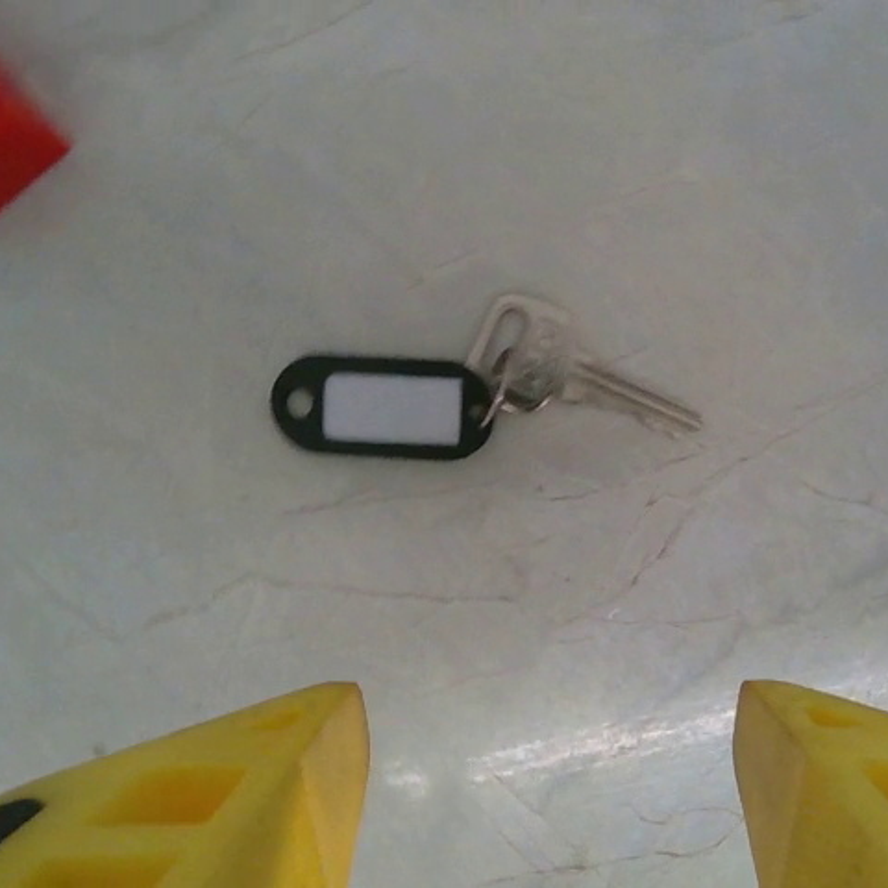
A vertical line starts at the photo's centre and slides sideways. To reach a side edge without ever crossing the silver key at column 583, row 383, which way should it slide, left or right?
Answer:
left
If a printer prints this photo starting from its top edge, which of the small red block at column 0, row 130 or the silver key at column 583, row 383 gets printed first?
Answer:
the small red block
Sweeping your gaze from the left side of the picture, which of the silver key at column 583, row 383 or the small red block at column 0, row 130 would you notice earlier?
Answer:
the small red block
